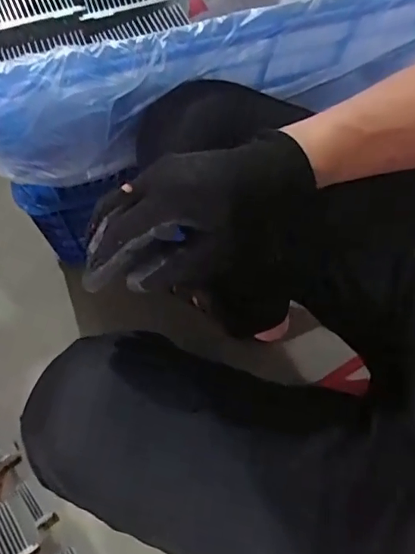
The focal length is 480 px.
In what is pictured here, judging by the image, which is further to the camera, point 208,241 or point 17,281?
point 17,281

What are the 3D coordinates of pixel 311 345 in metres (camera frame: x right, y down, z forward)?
(0.167, 0.109, 0.820)

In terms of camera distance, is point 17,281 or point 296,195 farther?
point 17,281

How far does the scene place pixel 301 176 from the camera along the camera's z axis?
0.37 metres

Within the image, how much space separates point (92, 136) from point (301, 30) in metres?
0.20

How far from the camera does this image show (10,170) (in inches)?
18.12

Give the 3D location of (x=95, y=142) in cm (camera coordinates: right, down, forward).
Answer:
(-10.3, -12.2, 41.8)

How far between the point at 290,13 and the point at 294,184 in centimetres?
13.6

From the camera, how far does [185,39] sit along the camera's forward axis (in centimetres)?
35.5

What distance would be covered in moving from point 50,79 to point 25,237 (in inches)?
21.73

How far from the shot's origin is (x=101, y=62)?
34.5 centimetres

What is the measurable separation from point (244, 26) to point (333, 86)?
0.14m

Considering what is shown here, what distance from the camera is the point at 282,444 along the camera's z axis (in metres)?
0.34

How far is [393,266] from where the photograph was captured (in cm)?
40.1

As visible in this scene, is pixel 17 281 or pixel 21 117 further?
pixel 17 281

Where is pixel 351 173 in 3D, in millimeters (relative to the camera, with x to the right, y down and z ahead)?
(104, -77, 356)

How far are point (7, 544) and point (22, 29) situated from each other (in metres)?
0.49

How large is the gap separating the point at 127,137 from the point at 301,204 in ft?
0.57

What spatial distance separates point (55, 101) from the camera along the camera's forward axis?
353 mm

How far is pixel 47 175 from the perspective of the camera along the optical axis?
46.1cm

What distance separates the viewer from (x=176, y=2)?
43.0 centimetres
